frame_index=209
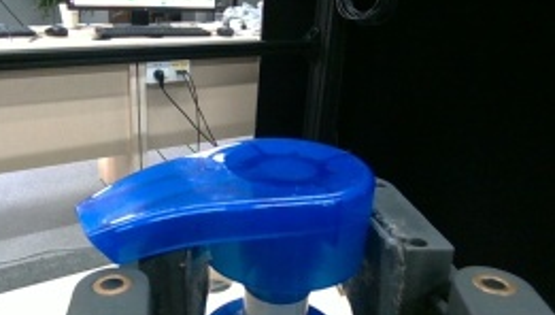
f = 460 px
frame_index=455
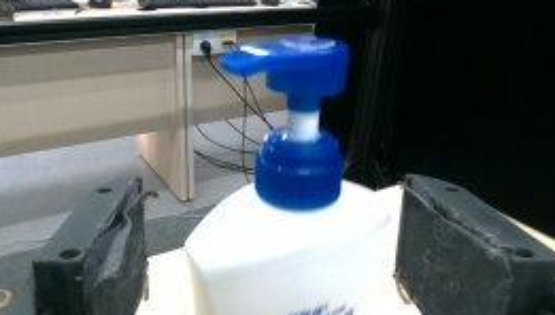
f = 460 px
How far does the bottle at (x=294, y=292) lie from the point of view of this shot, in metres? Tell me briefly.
Somewhere near 0.19 m.
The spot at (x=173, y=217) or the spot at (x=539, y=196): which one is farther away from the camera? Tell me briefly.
The spot at (x=173, y=217) is the more distant one.
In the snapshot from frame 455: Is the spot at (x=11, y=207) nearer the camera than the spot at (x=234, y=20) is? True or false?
false
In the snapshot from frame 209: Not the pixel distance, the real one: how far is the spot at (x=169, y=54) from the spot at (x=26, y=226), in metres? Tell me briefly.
Approximately 1.16 m.
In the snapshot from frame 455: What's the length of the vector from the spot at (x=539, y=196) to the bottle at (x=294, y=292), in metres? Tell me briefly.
The distance is about 1.23 m.
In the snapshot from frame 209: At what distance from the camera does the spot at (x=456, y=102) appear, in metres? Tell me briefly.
The camera is 1.23 m from the spot at (x=456, y=102).
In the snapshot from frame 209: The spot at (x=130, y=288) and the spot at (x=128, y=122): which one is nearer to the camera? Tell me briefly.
I'd say the spot at (x=130, y=288).
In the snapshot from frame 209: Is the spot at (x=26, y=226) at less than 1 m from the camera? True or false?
false
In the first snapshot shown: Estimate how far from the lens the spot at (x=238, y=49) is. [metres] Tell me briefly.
1.31 m, roughly.
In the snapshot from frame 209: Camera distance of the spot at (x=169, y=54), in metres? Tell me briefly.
Its depth is about 1.18 m.
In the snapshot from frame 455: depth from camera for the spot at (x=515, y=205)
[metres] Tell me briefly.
Somewhere near 1.29 m.
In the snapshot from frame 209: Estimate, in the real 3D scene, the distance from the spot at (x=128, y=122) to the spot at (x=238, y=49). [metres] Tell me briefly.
Just about 0.61 m.
